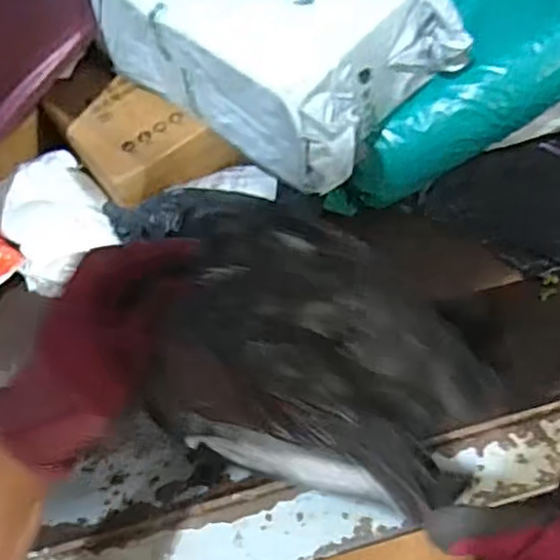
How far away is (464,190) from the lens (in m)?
0.727

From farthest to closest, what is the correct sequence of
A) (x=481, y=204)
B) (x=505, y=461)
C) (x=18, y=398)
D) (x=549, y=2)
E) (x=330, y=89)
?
(x=481, y=204) → (x=549, y=2) → (x=330, y=89) → (x=505, y=461) → (x=18, y=398)

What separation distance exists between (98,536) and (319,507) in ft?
0.571

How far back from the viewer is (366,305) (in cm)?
24.8

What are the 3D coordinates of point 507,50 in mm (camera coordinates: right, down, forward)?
(212, -205, 655)

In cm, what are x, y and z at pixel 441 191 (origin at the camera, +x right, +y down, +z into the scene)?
(17.5, -8.9, 73.4)

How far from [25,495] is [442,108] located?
531 mm

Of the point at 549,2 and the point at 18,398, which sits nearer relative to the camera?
the point at 18,398

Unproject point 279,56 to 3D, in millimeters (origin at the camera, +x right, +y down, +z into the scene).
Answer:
(2, -172, 579)

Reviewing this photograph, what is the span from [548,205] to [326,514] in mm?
415

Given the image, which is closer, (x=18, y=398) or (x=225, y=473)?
(x=18, y=398)

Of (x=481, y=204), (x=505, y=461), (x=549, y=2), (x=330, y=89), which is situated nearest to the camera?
(x=505, y=461)

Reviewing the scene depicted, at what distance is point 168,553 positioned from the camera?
48.1 centimetres

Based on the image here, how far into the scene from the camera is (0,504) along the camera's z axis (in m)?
0.293

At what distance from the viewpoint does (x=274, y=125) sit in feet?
1.956

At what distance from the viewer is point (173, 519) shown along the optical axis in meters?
0.496

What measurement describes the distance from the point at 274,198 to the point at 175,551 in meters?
0.345

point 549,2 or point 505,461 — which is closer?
point 505,461

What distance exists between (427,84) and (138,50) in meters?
0.274

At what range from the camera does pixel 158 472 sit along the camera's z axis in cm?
54.1

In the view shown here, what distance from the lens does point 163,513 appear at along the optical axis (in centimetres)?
50.2

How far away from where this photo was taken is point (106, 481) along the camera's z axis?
541 millimetres

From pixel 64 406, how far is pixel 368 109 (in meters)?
0.432
